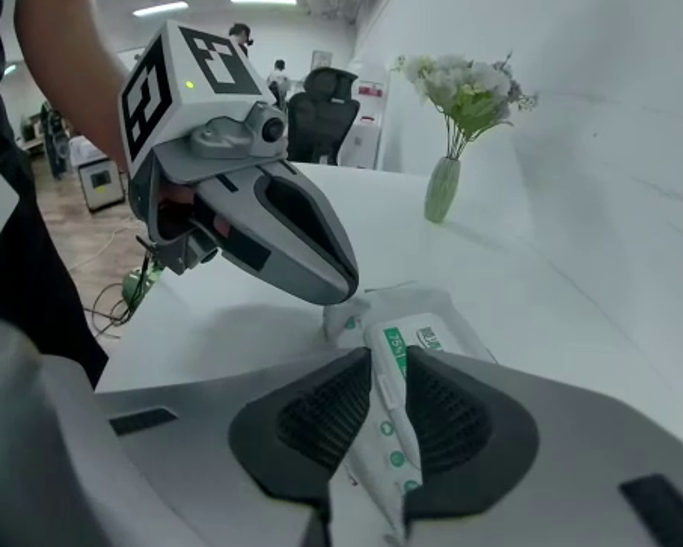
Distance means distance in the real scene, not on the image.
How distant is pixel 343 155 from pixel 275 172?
1.84 meters

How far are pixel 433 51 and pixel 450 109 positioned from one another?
0.92 meters

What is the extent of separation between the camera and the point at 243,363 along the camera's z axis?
0.629ft

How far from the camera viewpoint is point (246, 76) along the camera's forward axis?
0.13 meters

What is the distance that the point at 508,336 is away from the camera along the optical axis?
0.731 ft

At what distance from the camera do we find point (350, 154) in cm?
176.7

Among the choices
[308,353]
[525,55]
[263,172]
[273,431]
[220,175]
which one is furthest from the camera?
[525,55]

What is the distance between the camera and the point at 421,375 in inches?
3.69

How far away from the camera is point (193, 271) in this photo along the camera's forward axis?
0.28 metres

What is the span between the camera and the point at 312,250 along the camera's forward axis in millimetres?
142

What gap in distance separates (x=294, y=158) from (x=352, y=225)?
4.169ft

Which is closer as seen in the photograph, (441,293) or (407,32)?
(441,293)

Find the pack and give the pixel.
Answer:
(436, 315)

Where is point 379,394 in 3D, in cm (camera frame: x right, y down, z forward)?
(2.1, 7.5, 13.6)

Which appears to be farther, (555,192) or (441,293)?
(555,192)

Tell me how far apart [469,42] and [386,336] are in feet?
3.21

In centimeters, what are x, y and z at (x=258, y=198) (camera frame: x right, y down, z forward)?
(-5.3, -4.6, 13.9)

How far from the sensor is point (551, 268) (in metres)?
0.33
